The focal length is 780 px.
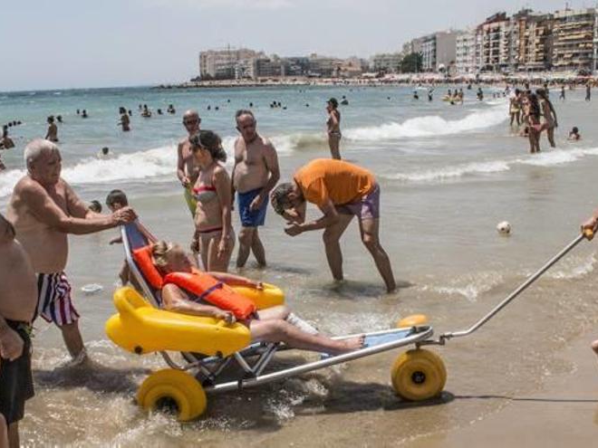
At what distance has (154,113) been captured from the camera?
58.0m

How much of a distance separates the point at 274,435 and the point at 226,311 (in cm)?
77

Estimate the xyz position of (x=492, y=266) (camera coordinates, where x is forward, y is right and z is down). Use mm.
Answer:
(8214, 2043, 450)

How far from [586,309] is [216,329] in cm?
365

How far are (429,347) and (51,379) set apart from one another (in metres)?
2.73

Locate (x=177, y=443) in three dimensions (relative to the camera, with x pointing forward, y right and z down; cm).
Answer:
(435, -68, 122)

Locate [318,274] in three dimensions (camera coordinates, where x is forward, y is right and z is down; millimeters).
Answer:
(8193, 205, 533)

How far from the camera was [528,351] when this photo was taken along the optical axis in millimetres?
5606

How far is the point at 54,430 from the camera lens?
15.2 feet

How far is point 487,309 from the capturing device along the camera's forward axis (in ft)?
21.8

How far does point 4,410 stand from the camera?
347cm

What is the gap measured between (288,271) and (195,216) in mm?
1572

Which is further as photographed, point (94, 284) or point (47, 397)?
point (94, 284)

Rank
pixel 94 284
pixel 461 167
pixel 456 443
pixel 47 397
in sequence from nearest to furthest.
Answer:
pixel 456 443 → pixel 47 397 → pixel 94 284 → pixel 461 167

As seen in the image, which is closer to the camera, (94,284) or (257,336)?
(257,336)

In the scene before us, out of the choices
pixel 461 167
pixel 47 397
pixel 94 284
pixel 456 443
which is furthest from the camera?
pixel 461 167

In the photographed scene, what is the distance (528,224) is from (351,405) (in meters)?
6.34

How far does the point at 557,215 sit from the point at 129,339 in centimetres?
801

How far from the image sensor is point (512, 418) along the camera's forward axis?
445cm

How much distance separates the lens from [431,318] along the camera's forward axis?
646 cm

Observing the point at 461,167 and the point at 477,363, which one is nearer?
the point at 477,363

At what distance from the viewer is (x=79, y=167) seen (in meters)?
20.5

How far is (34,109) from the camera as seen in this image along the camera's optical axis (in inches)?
2747
